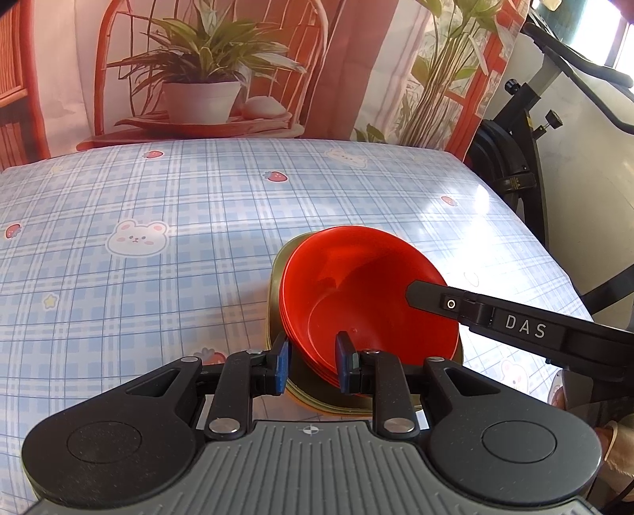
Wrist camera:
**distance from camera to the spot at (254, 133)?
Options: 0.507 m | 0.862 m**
0.507 m

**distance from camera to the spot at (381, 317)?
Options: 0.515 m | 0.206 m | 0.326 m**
0.206 m

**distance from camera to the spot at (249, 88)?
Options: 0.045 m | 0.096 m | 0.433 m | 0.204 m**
0.433 m

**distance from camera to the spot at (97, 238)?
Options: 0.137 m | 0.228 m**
0.228 m

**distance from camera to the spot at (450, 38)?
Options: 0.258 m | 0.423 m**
0.423 m

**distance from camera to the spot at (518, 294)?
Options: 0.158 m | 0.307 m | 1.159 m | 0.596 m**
0.307 m

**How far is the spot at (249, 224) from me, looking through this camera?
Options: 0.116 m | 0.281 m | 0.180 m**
0.281 m

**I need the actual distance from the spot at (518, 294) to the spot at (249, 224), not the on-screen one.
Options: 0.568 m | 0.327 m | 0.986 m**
0.327 m

